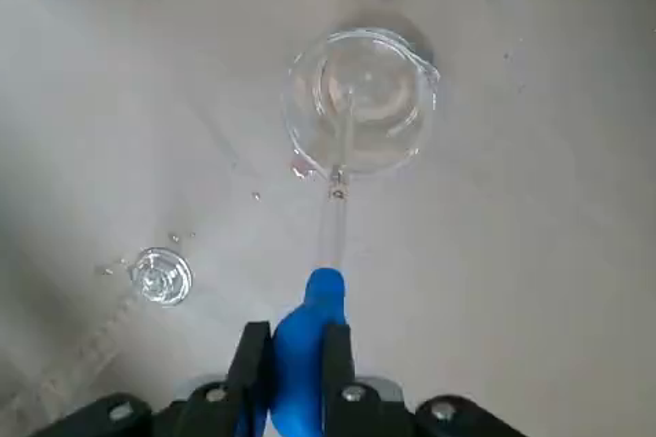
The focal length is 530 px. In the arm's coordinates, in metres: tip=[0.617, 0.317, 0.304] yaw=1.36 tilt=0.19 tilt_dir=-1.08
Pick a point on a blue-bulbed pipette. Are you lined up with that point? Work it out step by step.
Blue-bulbed pipette: pixel (297, 367)
Where the gripper would land: (300, 348)
Error right in the image ≈ 0.003 m
Error up in the image ≈ 0.006 m, ignoring height (the point only appears below the landing spot because of the viewpoint)
Image right, in the arm's axes = (cos(yaw), sin(yaw)) = (cos(1.36), sin(1.36)) = (0.209, 0.978)
Image up, in the arm's axes = (-sin(yaw), cos(yaw)) = (-0.978, 0.209)
Move = error right × image right + error up × image up = 0.003 × (0.209, 0.978) + 0.006 × (-0.978, 0.209) = (-0.005, 0.004) m
Goal = tip + move = (0.617, 0.317) + (-0.005, 0.004) = (0.612, 0.321) m
Distance to move = √((-0.005)² + 0.004²) = 0.006 m
Lined up (within 0.02 m)? 0.006 < 0.02, so yes
